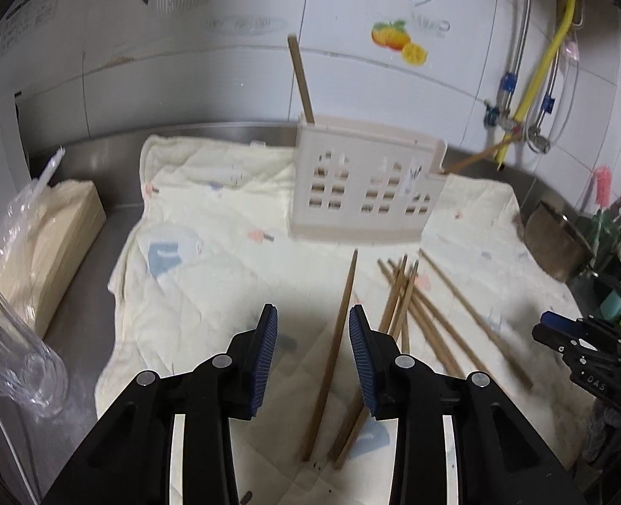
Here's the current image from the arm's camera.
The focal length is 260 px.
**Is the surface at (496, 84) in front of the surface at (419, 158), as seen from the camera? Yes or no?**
no

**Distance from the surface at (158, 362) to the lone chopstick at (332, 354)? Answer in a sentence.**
The distance of the lone chopstick at (332, 354) from the surface at (158, 362) is about 15.1 centimetres.

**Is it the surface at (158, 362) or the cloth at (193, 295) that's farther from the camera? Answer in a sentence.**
Comparing how far the surface at (158, 362) and the cloth at (193, 295) are from the camera, the farther is the cloth at (193, 295).

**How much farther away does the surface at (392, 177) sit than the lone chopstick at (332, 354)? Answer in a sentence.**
With the lone chopstick at (332, 354) set to zero depth, the surface at (392, 177) sits at 5.4 centimetres.

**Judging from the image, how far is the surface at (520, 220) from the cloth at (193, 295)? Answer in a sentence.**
From the surface at (520, 220) to the cloth at (193, 295) it is 67.8 centimetres.

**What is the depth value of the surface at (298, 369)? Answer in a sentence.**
The surface at (298, 369) lies at roughly 20.0 centimetres from the camera.

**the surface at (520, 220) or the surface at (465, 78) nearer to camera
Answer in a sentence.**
Of the surface at (520, 220) and the surface at (465, 78), the shallower in depth is the surface at (465, 78).

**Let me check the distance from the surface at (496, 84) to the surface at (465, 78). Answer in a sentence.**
The distance from the surface at (496, 84) to the surface at (465, 78) is 9.0 centimetres.

